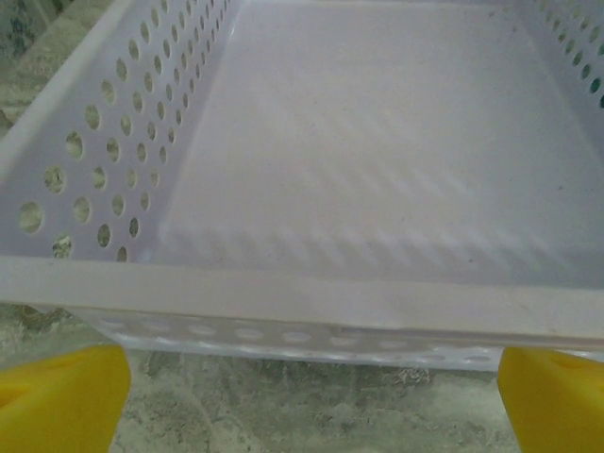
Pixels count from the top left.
Say whether point [154, 215] sits closer to the lens than point [246, 430] does. -> no
How distant is point [109, 384] from point [381, 112] (cm)? Round it. -> 20 centimetres
Identify whichever of point [381, 112] and point [320, 377] lies farther from the camera. -> point [381, 112]
